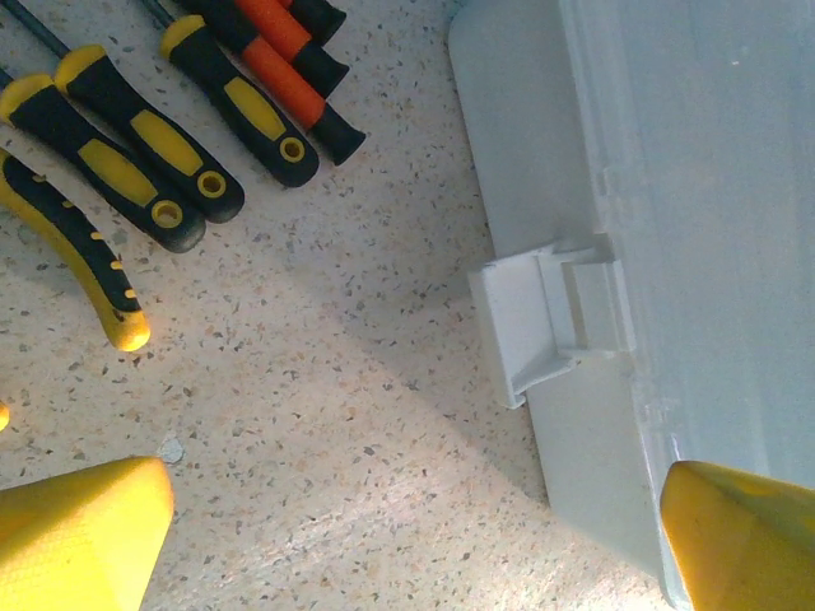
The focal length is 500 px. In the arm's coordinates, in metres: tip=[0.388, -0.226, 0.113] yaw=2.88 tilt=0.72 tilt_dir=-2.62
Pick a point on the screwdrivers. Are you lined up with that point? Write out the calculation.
Screwdrivers: at (191, 158)
Spot straight below the gripper: (270, 403)
Error right in the picture ~ -0.029 m
Error up in the picture ~ 0.080 m
Picture right, in the arm's axes = (cos(yaw), sin(yaw)) = (cos(2.88), sin(2.88)) = (-0.966, 0.259)
Picture up, in the arm's axes = (-sin(yaw), cos(yaw)) = (-0.259, -0.966)
Move = error right * picture right + error up * picture up = -0.029 * (-0.966, 0.259) + 0.080 * (-0.259, -0.966) = (0.007, -0.085) m
Target = tip + move = (0.388, -0.226) + (0.007, -0.085) = (0.395, -0.311) m
Length of the move = sqrt(0.007**2 + (-0.085)**2) = 0.085 m
Lined up (within 0.02 m)? 0.085 >= 0.02, so no
